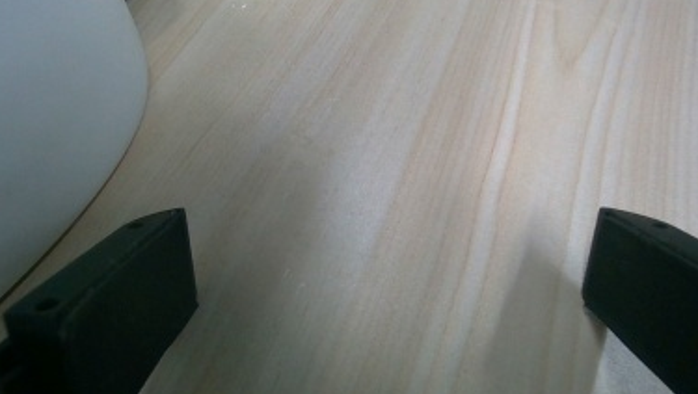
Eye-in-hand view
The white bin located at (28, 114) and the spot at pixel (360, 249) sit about 3.0 in from each other.
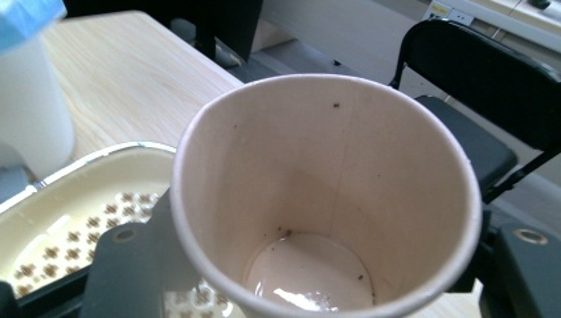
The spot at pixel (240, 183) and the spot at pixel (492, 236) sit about 3.4 in from each other.
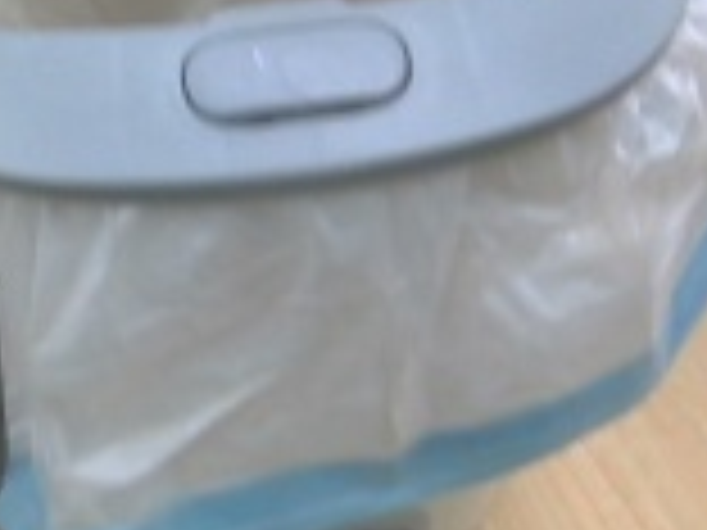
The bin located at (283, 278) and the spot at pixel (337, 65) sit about 1.6 in from each other.
